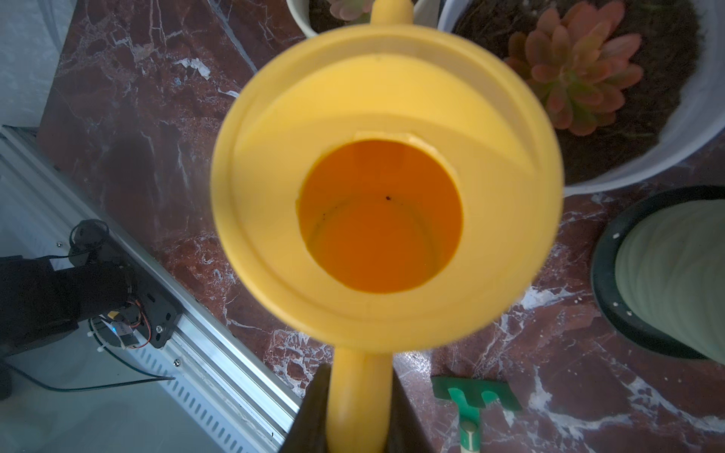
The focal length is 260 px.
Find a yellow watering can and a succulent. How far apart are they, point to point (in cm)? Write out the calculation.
Yellow watering can: at (439, 123), depth ≈ 6.7 cm
Succulent: at (577, 70), depth ≈ 12.5 cm
Offset in the image plane ≈ 9.9 cm
Depth offset = 12.5 − 6.7 = 5.8 cm
Total distance = √(offset in the image plane² + depth offset²) = √(9.9² + 5.8²) = 11.5 cm
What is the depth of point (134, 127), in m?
0.34
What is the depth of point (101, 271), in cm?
32.9
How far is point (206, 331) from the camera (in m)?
0.34
